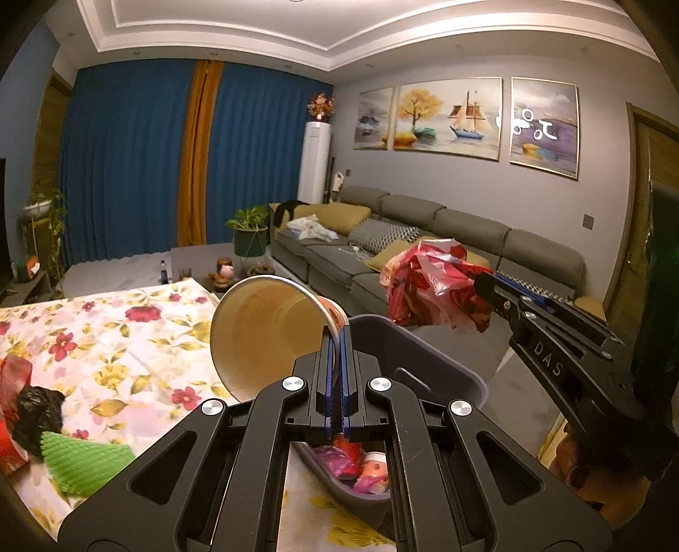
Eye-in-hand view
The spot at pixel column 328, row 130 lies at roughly 119 inches from the camera.
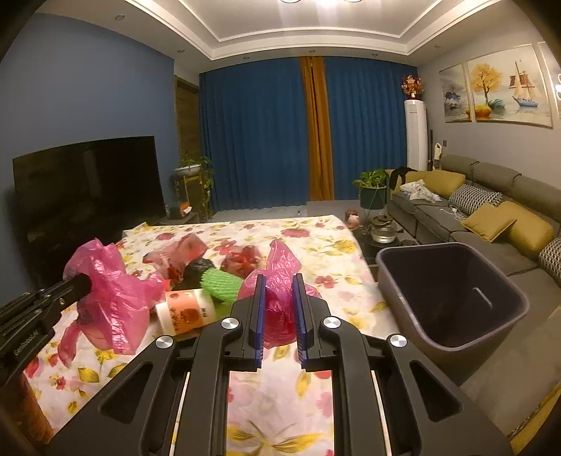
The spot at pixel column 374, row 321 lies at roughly 10 inches from the camera.
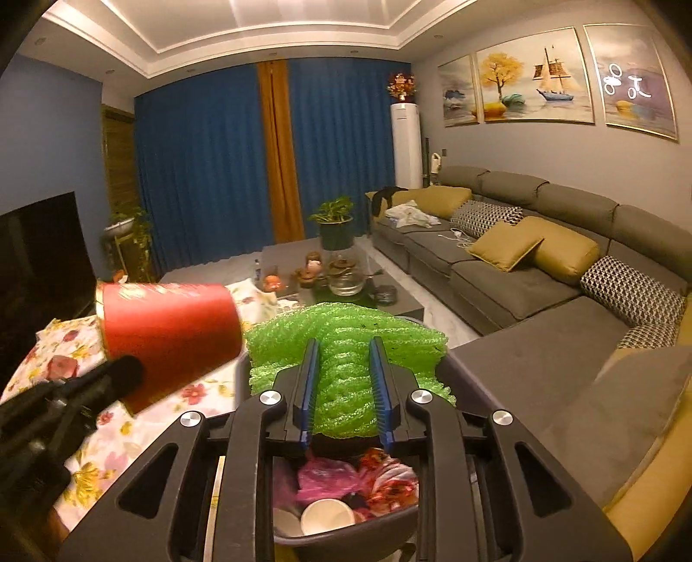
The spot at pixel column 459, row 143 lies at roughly 95 inches from the camera.
